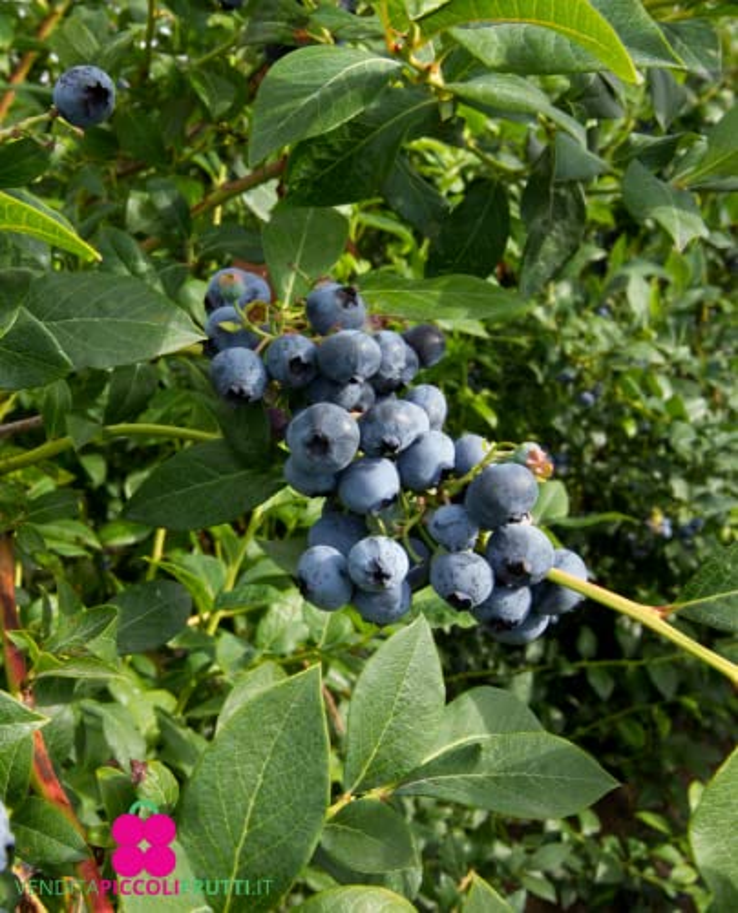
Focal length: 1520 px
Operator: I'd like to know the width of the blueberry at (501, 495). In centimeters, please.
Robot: Around 1.7 centimeters
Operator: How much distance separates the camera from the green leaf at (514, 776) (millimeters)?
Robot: Around 356 millimeters
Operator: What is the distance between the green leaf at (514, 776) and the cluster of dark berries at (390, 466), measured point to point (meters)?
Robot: Around 0.078 meters
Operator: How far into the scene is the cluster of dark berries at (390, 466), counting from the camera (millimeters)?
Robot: Around 360 millimeters
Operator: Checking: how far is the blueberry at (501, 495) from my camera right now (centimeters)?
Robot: Around 34.8 centimeters
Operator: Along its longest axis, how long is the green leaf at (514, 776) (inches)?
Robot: Around 1.9 inches
